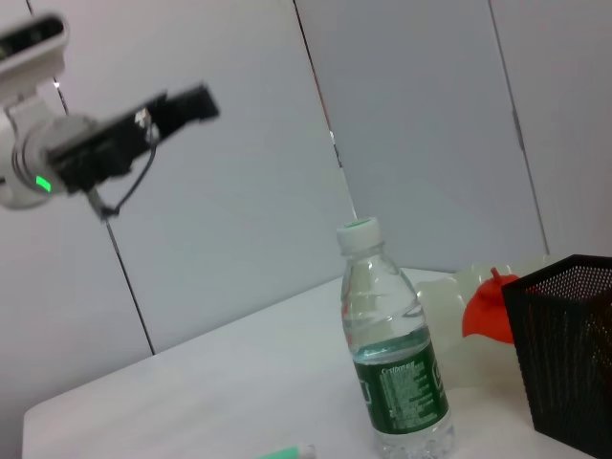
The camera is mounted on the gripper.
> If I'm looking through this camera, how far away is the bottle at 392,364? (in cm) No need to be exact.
40
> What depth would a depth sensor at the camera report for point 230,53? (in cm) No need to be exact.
94
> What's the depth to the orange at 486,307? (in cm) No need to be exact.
53
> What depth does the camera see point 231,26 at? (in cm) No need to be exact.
94
